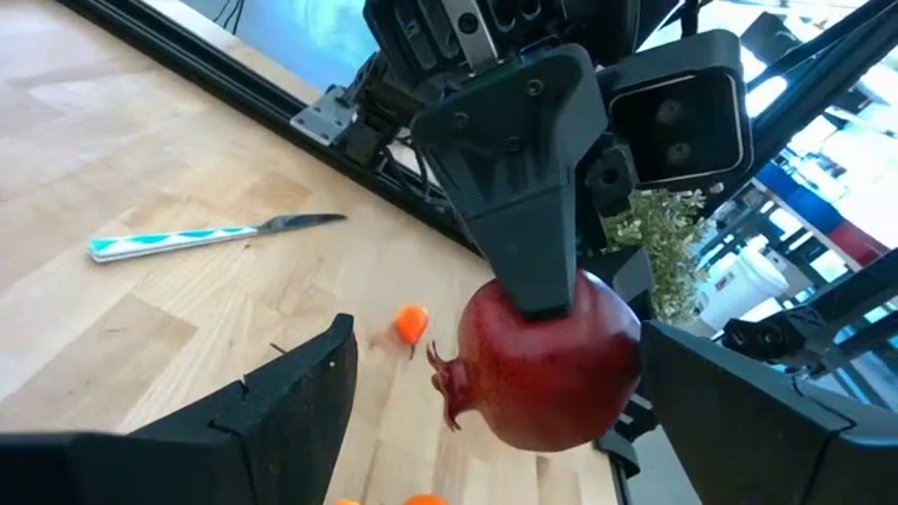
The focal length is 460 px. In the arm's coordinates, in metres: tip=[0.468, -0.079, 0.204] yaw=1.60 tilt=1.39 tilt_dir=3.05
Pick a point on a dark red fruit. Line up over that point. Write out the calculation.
Dark red fruit: at (552, 368)
Spot straight below the gripper: (494, 336)
Offset right in the picture ≈ 0.011 m
Offset up in the picture ≈ -0.010 m
Picture right, in the arm's axes = (cos(yaw), sin(yaw)) = (cos(1.60), sin(1.60)) = (-0.029, 1.000)
Picture up, in the arm's axes = (-sin(yaw), cos(yaw)) = (-1.000, -0.029)
Move = offset right * picture right + offset up * picture up = 0.011 * (-0.029, 1.000) + (-0.010) * (-1.000, -0.029) = (0.010, 0.011) m
Goal = tip + move = (0.468, -0.079) + (0.010, 0.011) = (0.478, -0.068) m
Distance to move = sqrt(0.010^2 + 0.011^2) = 0.015 m
Lined up to begin with (within 0.02 m)? 0.015 < 0.02, so yes
